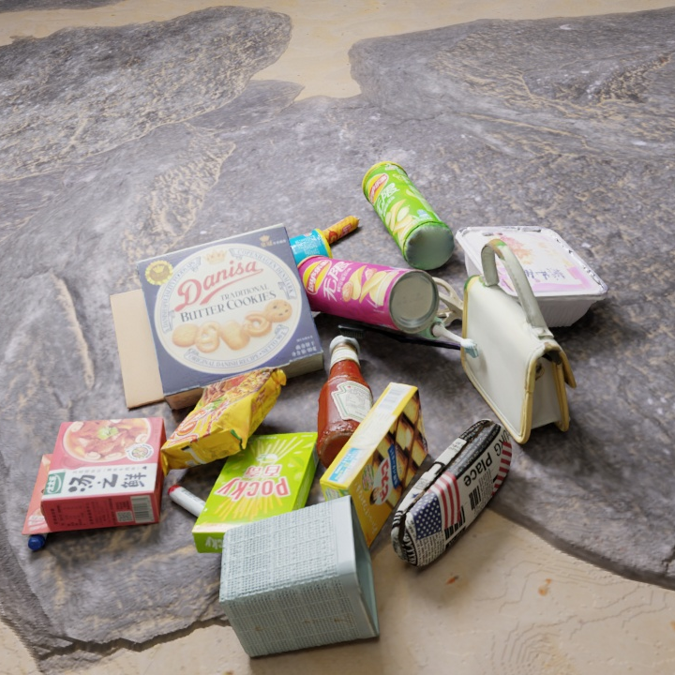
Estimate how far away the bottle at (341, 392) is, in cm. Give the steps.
Edges: (354, 337), (327, 466)
Physical size across the line of sight ~ 13.9 cm
Size in the image = sqrt((354 - 327)**2 + (466 - 337)**2) = 132 px
Focal length ~ 860 px
Distance from the camera = focal length * physical size / size in the image = 860 * 13.9 / 132 = 90.6 cm
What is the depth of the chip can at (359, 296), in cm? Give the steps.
Edges: (303, 284), (438, 306)
Physical size across the line of sight ~ 15.9 cm
Size in the image = sqrt((438 - 303)**2 + (306 - 284)**2) = 137 px
Distance from the camera = focal length * physical size / size in the image = 860 * 15.9 / 137 = 99.8 cm
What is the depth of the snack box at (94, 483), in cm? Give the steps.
Edges: (37, 476), (164, 476)
Physical size across the line of sight ~ 12.6 cm
Size in the image = 164 - 37 = 127 px
Distance from the camera = focal length * physical size / size in the image = 860 * 12.6 / 127 = 85.3 cm
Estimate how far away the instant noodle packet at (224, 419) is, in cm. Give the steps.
Edges: (167, 468), (284, 373)
Physical size across the line of sight ~ 15.4 cm
Size in the image = sqrt((284 - 167)**2 + (468 - 373)**2) = 151 px
Distance from the camera = focal length * physical size / size in the image = 860 * 15.4 / 151 = 87.7 cm
